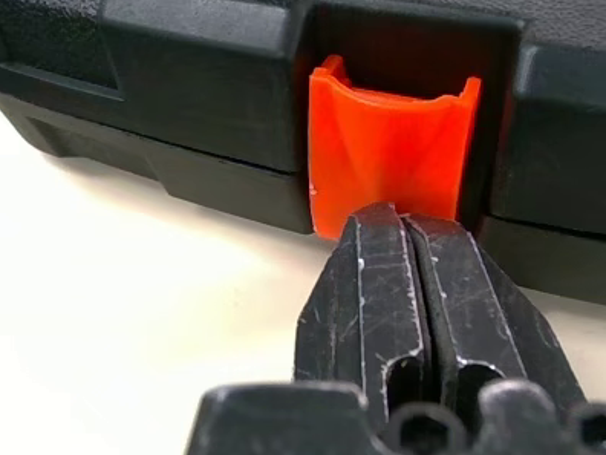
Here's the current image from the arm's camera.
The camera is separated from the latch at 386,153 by 9.6 cm.
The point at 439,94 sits 10.1 cm from the camera.
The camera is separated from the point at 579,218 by 9.8 cm.
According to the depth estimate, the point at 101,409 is 12.3 cm from the camera.
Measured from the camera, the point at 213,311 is 13.2 cm away.
